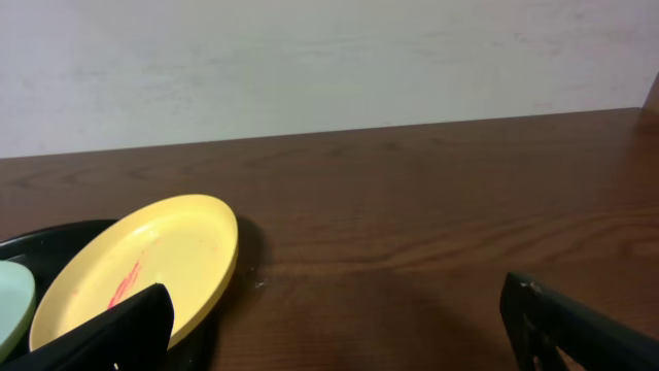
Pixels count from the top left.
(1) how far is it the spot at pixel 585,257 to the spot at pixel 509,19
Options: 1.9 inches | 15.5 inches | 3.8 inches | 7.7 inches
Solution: 15.5 inches
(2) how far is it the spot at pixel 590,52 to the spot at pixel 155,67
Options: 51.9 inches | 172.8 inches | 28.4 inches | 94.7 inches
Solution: 28.4 inches
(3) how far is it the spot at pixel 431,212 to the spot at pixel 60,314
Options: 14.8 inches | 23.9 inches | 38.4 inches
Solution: 14.8 inches
